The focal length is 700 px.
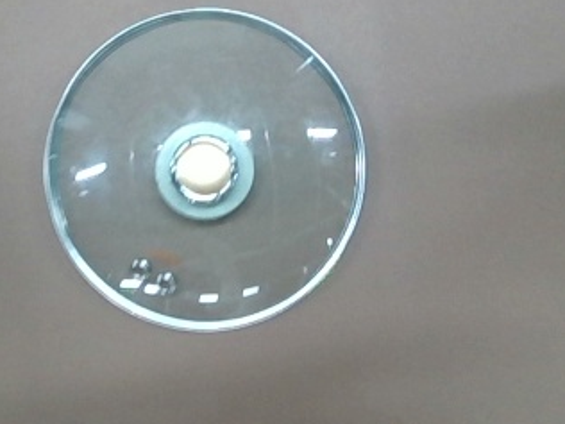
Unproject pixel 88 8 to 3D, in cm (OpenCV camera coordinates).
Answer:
(-14.7, -15.5, 50.9)

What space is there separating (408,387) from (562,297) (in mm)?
136

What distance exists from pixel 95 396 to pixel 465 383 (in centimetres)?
28.0

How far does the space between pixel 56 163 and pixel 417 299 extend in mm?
292

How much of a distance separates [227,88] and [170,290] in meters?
0.158

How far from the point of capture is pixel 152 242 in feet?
1.699

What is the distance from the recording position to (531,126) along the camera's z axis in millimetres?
543

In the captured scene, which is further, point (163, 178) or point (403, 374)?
point (403, 374)

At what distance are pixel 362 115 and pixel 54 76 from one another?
0.771ft

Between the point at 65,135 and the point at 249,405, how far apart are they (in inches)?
9.71

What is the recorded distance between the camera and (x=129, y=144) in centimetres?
51.4

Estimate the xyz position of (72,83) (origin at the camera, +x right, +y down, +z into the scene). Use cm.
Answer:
(-15.8, -9.7, 50.4)

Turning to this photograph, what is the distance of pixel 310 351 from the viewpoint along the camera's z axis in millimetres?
531

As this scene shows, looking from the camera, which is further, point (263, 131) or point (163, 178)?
point (263, 131)

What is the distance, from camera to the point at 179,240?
1.706 ft

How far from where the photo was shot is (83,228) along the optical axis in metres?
0.512

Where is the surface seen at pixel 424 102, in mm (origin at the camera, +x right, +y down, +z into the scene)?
(107, -83, 535)

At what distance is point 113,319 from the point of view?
0.517m

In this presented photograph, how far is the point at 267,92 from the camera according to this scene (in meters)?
0.524

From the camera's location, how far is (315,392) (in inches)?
20.95
